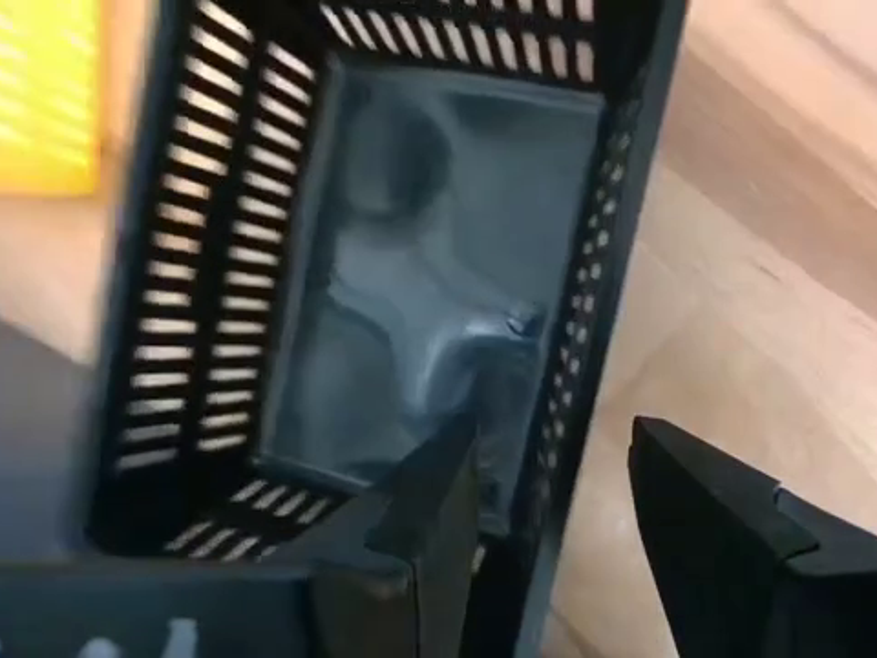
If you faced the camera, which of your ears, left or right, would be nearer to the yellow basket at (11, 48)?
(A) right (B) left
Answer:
A
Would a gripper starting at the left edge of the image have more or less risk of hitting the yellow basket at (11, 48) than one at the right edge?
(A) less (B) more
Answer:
B
